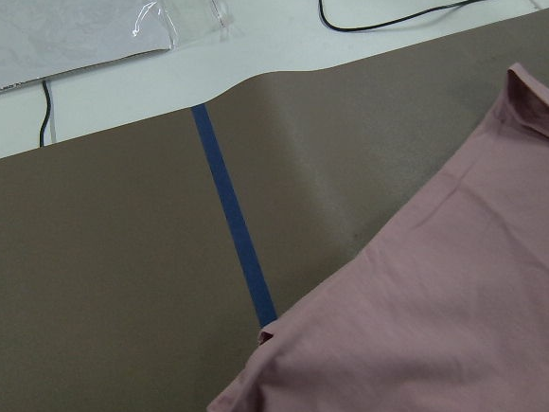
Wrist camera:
From the viewpoint of this photo, point (x=242, y=98) is 312 mm away.
From the viewpoint of this photo, point (x=93, y=331) is 232 mm away.
From the viewpoint of this photo, point (x=62, y=95) is 471 mm away.
From the viewpoint of this photo, point (x=351, y=74) is 321 mm away.
From the viewpoint of this photo, point (x=162, y=181) is 280 mm away.
From the viewpoint of this photo, point (x=544, y=58) is 322 mm away.
